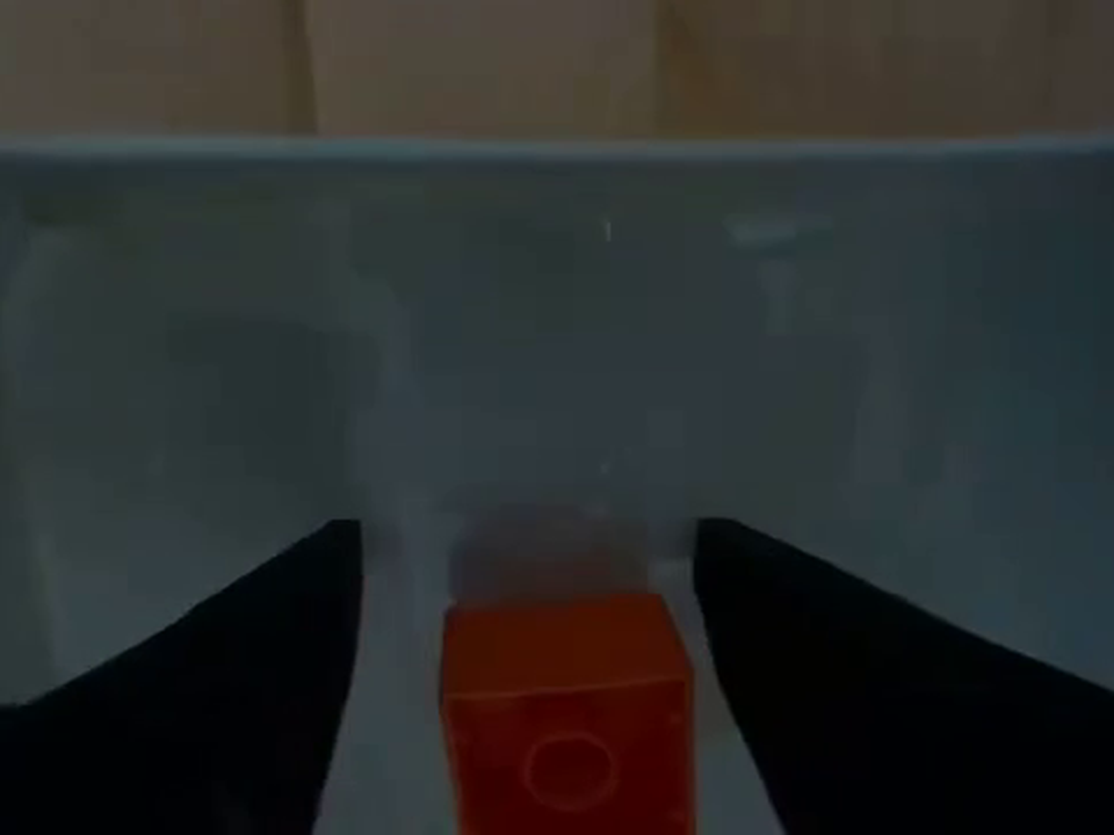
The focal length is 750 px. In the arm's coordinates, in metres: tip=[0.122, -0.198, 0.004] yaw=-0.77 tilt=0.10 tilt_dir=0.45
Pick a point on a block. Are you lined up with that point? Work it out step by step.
Block: pixel (567, 673)
Going straight down, the gripper lands at: (527, 523)
Error right in the picture ≈ 0.003 m
Error up in the picture ≈ -0.012 m
Picture right, in the arm's axes = (cos(yaw), sin(yaw)) = (cos(-0.77), sin(-0.77)) = (0.718, -0.696)
Picture up, in the arm's axes = (-sin(yaw), cos(yaw)) = (0.696, 0.718)
Move = error right × picture right + error up × picture up = 0.003 × (0.718, -0.696) + (-0.012) × (0.696, 0.718) = (-0.006, -0.011) m
New position = tip + move = (0.122, -0.198) + (-0.006, -0.011) = (0.116, -0.209) m
Length of the move = √((-0.006)² + (-0.011)²) = 0.013 m
Lined up (within 0.02 m)? 0.013 < 0.02, so yes
